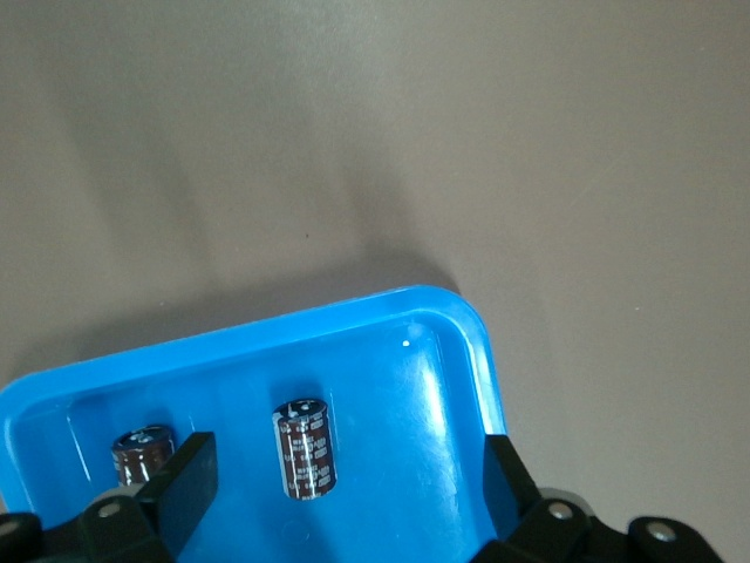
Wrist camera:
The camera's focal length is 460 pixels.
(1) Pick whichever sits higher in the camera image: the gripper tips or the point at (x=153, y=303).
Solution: the point at (x=153, y=303)
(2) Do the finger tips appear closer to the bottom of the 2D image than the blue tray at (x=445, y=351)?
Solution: yes
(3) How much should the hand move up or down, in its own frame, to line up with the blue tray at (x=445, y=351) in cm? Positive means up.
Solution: +1.8
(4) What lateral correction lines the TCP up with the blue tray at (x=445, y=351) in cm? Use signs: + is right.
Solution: +4.8
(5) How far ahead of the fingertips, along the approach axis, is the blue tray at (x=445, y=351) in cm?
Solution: 9.1
